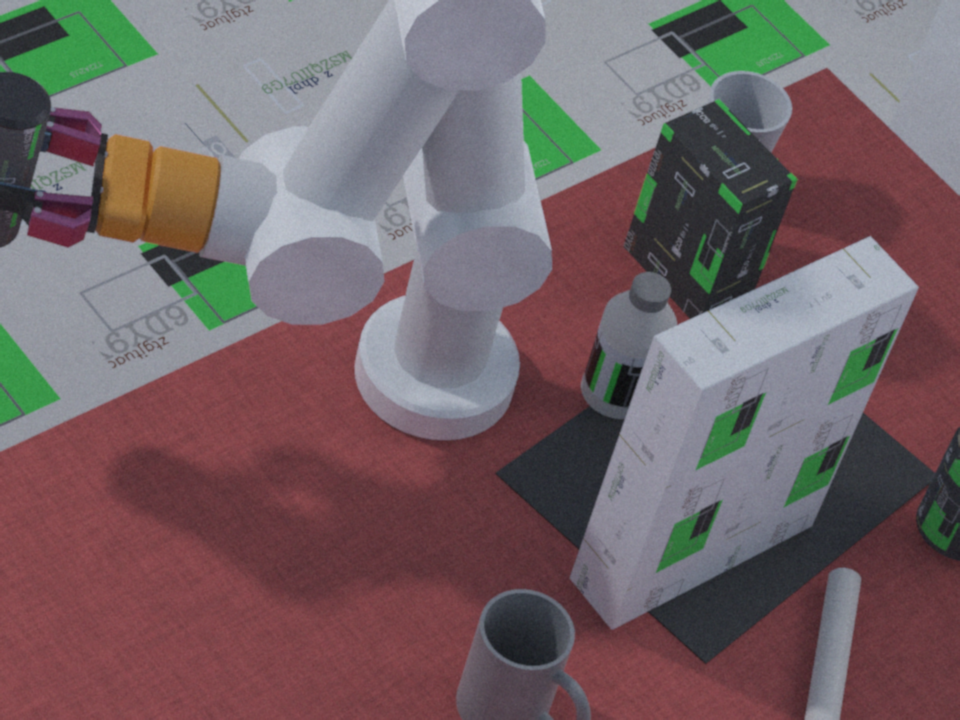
Input: The bottle at (626, 343) — depth?
A: 4.55 meters
B: 1.10 meters
C: 2.24 meters
D: 9.25 meters
Output: C: 2.24 meters
Input: Can you tell if the box at (739, 429) is more than 3.6 meters away from the camera?
A: Yes
B: No
Output: B: No
Input: How far away from the viewer does the spot at pixel (891, 355) sit?
A: 1.18 meters
B: 2.40 meters
Output: B: 2.40 meters
Input: Is the spot at pixel (650, 331) less than 3.8 meters from the camera?
A: No
B: Yes
Output: B: Yes
